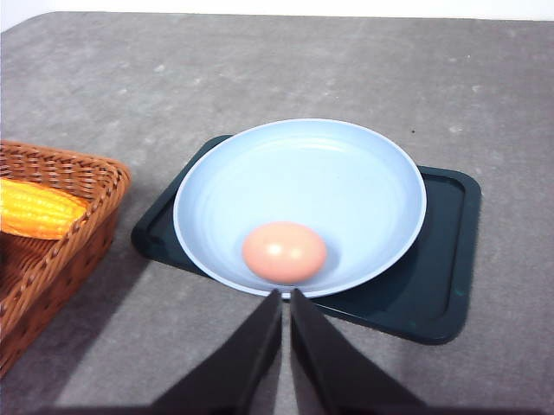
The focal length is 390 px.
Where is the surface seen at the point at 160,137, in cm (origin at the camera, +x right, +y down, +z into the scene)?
(-14.0, -7.9, 44.5)

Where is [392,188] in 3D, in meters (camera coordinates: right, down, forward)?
(0.089, -0.015, 0.324)

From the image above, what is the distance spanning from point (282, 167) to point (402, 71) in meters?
0.232

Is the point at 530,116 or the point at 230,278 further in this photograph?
the point at 530,116

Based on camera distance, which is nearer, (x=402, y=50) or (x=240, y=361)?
(x=240, y=361)

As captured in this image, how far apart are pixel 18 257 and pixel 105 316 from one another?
10.6 centimetres

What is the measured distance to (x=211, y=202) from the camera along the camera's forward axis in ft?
1.108

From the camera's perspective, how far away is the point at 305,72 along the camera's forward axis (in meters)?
0.513

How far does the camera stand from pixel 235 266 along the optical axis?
0.957 ft

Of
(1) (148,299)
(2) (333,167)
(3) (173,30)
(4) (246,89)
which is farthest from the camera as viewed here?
(3) (173,30)

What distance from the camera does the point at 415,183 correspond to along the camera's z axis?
0.307 meters

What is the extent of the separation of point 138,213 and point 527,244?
0.324m

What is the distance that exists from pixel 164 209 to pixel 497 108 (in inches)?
13.90

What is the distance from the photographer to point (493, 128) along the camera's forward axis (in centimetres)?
39.1

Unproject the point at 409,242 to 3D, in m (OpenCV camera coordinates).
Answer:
(0.085, 0.024, 0.267)

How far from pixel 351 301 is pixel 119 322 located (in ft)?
0.548

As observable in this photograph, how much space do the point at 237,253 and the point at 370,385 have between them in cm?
23.8

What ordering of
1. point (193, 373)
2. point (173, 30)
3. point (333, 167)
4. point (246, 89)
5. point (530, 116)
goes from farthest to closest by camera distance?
1. point (173, 30)
2. point (246, 89)
3. point (530, 116)
4. point (333, 167)
5. point (193, 373)

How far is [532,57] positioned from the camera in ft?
1.566

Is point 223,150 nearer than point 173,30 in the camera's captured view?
Yes

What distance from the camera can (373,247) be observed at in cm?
29.3

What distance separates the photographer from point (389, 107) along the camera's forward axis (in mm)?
436

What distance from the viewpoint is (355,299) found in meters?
0.271
